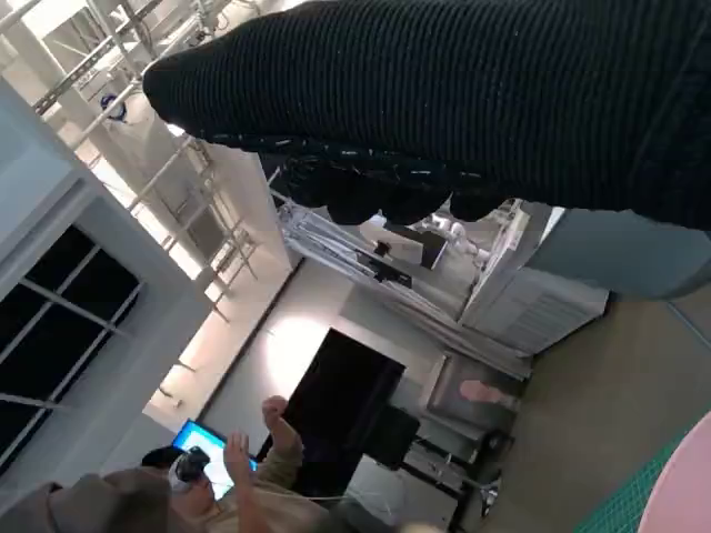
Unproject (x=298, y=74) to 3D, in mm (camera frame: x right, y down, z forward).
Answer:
(-9, -31, 72)

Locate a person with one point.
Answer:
(146,489)

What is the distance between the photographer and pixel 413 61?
0.07 m

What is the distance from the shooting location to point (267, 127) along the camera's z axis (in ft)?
0.26

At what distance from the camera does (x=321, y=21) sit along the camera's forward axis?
71mm

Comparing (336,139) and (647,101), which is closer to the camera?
(647,101)

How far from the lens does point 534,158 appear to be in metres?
0.06

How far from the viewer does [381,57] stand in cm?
6.7

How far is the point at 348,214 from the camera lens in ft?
0.44

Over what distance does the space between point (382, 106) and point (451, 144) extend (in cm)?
1.2

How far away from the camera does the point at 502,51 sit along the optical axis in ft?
0.20

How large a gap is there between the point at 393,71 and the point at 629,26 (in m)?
0.03

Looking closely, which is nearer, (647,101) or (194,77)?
(647,101)

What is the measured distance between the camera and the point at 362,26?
0.224 ft

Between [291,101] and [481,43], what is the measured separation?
0.102 ft

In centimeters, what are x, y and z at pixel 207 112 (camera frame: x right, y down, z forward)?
(-2.7, -2.8, 8.2)
